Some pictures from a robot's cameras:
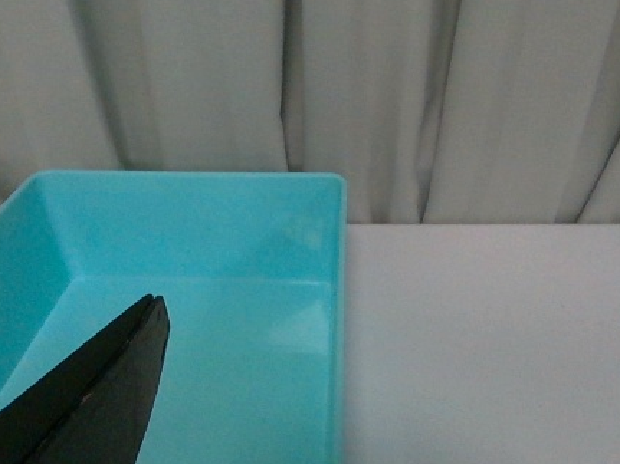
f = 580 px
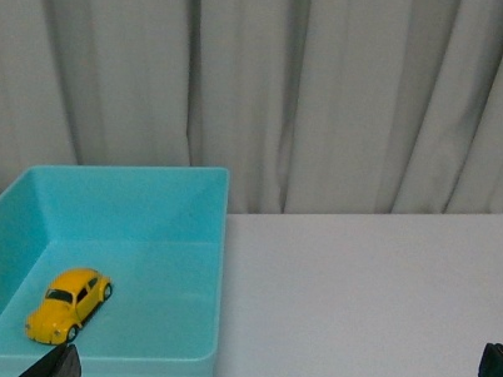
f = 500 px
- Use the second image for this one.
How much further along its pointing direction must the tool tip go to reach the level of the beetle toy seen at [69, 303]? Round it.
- 29cm
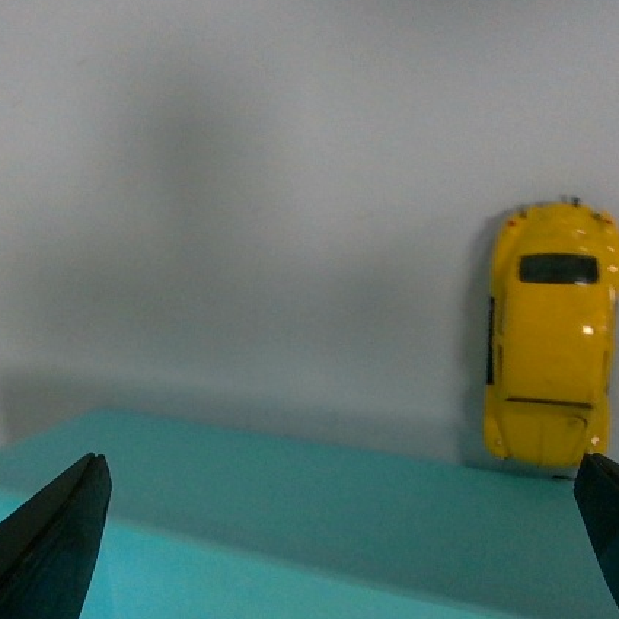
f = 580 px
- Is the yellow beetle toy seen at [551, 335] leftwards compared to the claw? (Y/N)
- N
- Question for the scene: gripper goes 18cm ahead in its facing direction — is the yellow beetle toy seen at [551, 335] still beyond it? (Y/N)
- N
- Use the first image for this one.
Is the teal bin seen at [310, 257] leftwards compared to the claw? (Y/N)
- Y
